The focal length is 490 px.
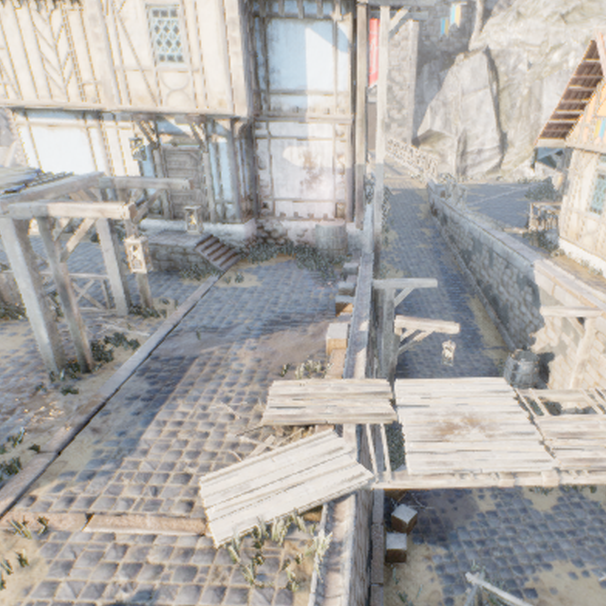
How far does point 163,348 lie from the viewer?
10553 millimetres

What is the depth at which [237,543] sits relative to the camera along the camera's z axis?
5.52m

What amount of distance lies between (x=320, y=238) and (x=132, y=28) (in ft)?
23.3

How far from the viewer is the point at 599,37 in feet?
43.9

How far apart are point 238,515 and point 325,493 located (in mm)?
1077

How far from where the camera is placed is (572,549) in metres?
8.68

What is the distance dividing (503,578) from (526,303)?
9.96 m

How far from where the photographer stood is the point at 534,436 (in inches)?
263

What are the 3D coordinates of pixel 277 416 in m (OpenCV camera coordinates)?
(-0.36, 1.77, 7.54)

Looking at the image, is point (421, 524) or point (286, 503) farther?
point (421, 524)

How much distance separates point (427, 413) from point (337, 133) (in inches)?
426

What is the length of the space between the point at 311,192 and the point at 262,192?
158cm

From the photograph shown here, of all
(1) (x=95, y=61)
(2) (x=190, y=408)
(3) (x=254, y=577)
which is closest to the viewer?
(3) (x=254, y=577)

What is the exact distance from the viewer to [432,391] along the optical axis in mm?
8043

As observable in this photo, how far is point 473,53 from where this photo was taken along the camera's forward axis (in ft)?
158

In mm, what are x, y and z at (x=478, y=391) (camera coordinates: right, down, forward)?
(2977, 1512, 7908)

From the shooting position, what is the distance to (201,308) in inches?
495

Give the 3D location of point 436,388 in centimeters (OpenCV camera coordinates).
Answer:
(229, 148, 808)

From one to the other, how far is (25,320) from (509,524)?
11535 millimetres

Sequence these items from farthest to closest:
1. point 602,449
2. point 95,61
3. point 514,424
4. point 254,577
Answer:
point 95,61 > point 514,424 > point 602,449 > point 254,577

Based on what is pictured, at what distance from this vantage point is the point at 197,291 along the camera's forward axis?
1352cm

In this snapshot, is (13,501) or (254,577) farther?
(13,501)

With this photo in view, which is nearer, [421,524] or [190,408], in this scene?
[190,408]
